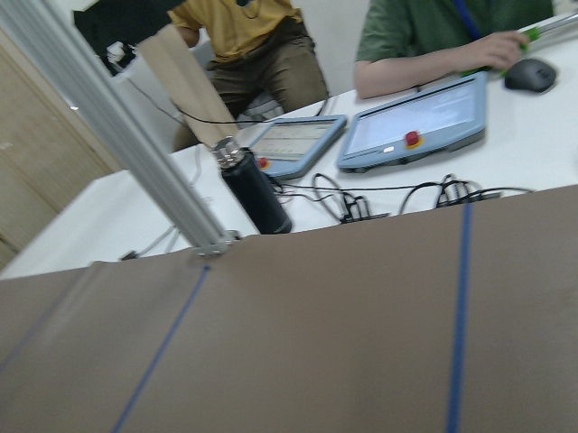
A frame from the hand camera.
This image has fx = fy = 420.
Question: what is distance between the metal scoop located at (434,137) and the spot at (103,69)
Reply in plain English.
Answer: No metal scoop in view, so I can't say.

Question: Who's farther from the camera here, the black bottle or the spot at (409,36)? Reply in plain English.
Answer: Looks like the spot at (409,36).

